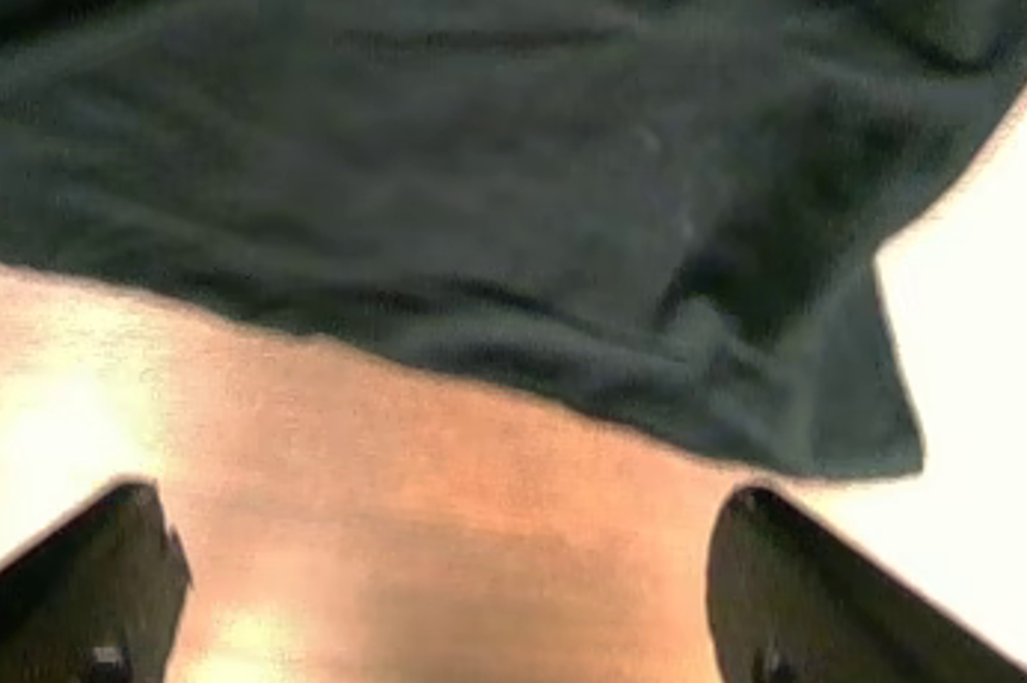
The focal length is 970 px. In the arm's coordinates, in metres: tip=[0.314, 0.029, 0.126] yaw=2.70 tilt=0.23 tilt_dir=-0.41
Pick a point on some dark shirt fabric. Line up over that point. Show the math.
Dark shirt fabric: at (437, 28)
Spot straight below the gripper: (587, 125)
Error right in the image: about -0.035 m
Error up in the image: about 0.021 m
Image right, in the arm's axes = (cos(yaw), sin(yaw)) = (cos(2.70), sin(2.70)) = (-0.904, 0.427)
Image up, in the arm's axes = (-sin(yaw), cos(yaw)) = (-0.427, -0.904)
Move = error right * image right + error up * image up = -0.035 * (-0.904, 0.427) + 0.021 * (-0.427, -0.904) = (0.023, -0.034) m
New position = tip + move = (0.314, 0.029) + (0.023, -0.034) = (0.337, -0.005) m
Distance to move = sqrt(0.023^2 + (-0.034)^2) = 0.041 m
Already lined up (within 0.02 m)? 0.041 >= 0.02, so no
